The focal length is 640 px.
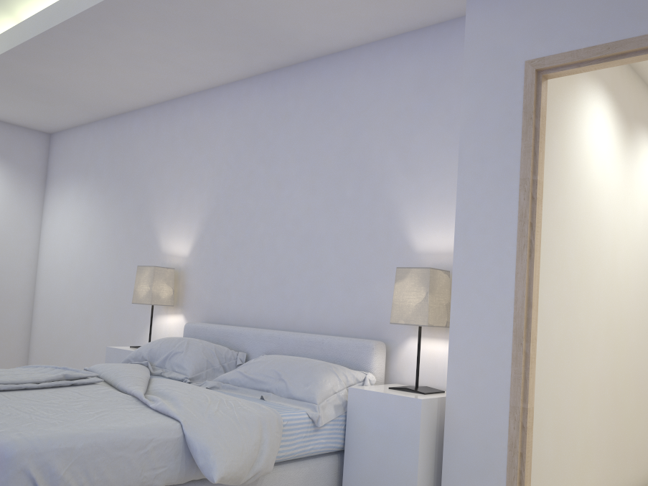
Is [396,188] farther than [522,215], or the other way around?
[396,188]

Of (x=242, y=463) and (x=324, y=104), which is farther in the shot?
(x=324, y=104)

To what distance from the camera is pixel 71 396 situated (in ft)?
8.43

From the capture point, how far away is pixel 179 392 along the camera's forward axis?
2.66 metres

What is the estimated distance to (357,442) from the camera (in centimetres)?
290

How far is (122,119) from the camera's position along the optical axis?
5381 mm

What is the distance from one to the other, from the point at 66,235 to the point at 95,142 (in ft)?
2.96

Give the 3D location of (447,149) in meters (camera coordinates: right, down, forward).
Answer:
(0.63, -0.47, 3.28)

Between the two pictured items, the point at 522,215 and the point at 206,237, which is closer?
the point at 522,215

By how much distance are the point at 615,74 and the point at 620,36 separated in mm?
1204

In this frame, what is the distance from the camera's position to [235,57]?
404 cm

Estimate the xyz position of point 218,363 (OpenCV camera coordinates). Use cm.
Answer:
(-62, 70, 367)

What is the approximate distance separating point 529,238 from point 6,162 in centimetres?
508

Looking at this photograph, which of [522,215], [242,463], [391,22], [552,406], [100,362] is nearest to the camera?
[242,463]

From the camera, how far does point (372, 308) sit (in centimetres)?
345

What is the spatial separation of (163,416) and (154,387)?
0.58 meters

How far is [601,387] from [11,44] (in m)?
4.12

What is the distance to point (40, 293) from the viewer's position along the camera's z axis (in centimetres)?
599

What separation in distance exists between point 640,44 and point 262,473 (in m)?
2.17

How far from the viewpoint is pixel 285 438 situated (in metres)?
2.66

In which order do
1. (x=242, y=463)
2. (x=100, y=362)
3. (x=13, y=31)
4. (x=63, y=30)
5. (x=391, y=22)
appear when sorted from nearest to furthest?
(x=242, y=463) < (x=391, y=22) < (x=63, y=30) < (x=13, y=31) < (x=100, y=362)

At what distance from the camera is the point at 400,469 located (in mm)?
2736

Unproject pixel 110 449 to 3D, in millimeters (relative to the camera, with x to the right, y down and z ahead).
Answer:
(-695, 672, 2036)
